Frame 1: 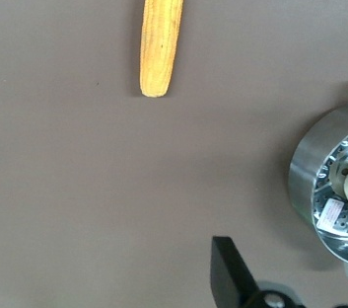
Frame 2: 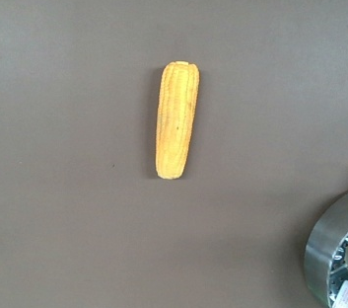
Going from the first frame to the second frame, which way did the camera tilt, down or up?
Up

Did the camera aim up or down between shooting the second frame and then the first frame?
Down

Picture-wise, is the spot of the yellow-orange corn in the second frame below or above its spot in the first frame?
Below

